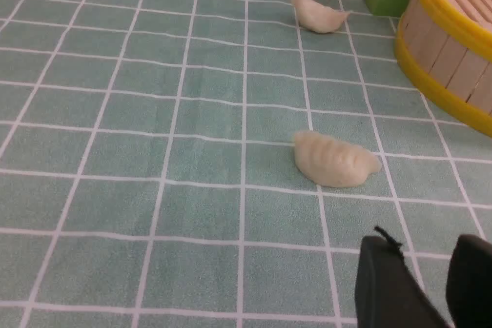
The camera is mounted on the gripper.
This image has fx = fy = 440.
[request] Work out how long the dumpling at [336, 162] is.
[reply] That's around 4.9cm.
[request] Am I right that the dumpling at [336, 162] is wider than 1.4cm? (Y/N)
[reply] Y
